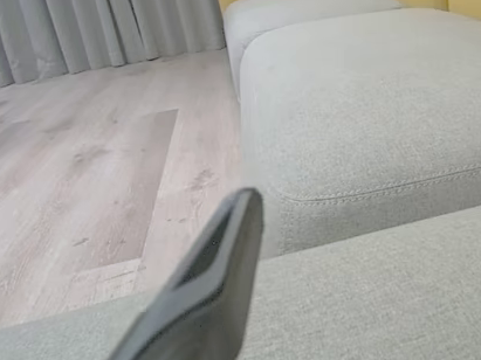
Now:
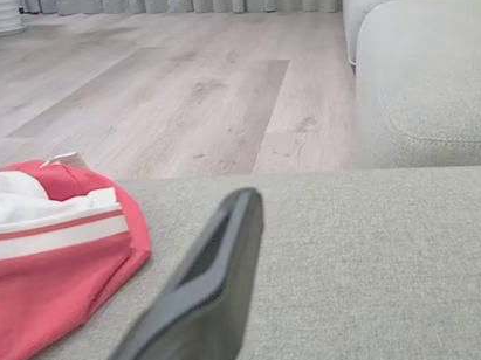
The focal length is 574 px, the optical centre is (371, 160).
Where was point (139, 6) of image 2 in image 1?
[6, 77]
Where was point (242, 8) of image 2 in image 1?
[122, 61]
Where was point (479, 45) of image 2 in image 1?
[361, 69]
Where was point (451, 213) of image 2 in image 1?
[330, 343]
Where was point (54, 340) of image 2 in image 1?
out of view
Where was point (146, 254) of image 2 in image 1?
out of view
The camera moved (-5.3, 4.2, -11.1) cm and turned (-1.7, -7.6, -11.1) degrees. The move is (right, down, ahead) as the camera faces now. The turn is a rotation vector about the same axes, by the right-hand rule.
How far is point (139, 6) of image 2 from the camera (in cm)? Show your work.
In image 1: (6, 77)
Lens distortion: too large to triangulate
Depth by eye ≈ 358.8 cm
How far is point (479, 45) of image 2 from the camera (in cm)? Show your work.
In image 1: (361, 69)
Lens distortion: small
With the camera's turn undone = (361, 69) rotated by (1.7, 7.6, 11.1) degrees = (457, 58)
Shift in x = 457 − 479 = -22 px
Pixels from centre = 457 − 371 = 86 px
Depth = (focal length × move right − pixels from centre × move ahead) / shift = (574 × (-5.3) − 86 × (-11.1)) / (-22) = (-3042.2 − (-954.6)) / (-22) = -2087.6 / (-22) = 94.9 cm
